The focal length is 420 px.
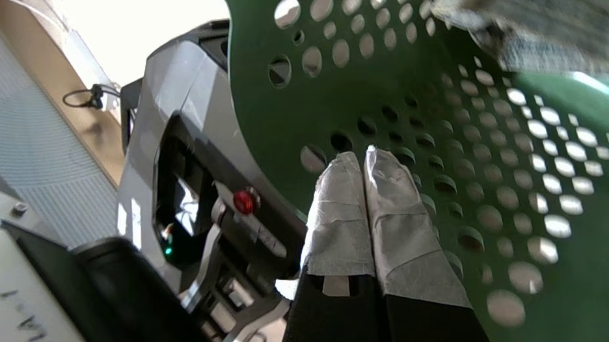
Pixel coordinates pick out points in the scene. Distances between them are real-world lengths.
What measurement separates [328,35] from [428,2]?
0.103 metres

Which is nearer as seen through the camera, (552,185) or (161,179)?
(552,185)

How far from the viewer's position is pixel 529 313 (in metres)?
0.211

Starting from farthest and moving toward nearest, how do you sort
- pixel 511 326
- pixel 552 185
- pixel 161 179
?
pixel 161 179 > pixel 552 185 > pixel 511 326

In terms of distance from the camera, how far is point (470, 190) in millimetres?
289

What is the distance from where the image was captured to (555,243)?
0.250 m

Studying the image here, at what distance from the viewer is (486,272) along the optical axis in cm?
23.9

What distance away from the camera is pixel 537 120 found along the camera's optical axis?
1.160 feet

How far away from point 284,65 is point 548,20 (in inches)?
6.95

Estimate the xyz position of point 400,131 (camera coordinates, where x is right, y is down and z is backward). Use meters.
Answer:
(0.074, -0.031, -0.316)

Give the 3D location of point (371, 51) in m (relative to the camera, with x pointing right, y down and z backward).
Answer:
(0.052, -0.092, -0.318)

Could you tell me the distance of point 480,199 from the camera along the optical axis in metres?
0.285

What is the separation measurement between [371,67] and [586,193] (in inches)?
7.15

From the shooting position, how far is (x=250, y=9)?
0.228m

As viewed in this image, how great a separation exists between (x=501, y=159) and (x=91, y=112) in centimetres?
116.1

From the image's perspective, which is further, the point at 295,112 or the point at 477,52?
the point at 477,52

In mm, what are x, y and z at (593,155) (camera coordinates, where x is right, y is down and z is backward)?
(237, -13, -326)

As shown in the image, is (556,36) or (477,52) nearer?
(556,36)

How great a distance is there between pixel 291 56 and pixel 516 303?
196 mm

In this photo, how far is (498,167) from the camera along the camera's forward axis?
309 millimetres

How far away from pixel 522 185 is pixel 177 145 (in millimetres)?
365

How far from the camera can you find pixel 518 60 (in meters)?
0.370

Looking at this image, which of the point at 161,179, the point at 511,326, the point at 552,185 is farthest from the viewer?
the point at 161,179
